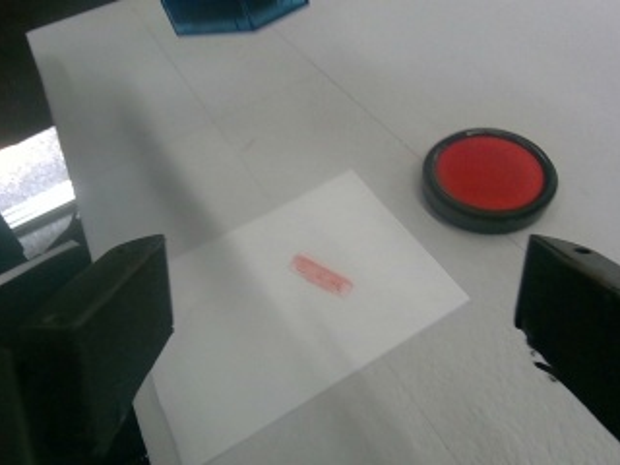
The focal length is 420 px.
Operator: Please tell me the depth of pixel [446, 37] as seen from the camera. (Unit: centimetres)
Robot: I'd estimate 32.9 centimetres.
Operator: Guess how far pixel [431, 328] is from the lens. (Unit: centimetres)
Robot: I'd estimate 19.5 centimetres.
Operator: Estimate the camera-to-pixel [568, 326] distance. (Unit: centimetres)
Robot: Depth: 8.3 centimetres.
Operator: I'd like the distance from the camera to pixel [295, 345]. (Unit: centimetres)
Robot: Maybe 19.8 centimetres.
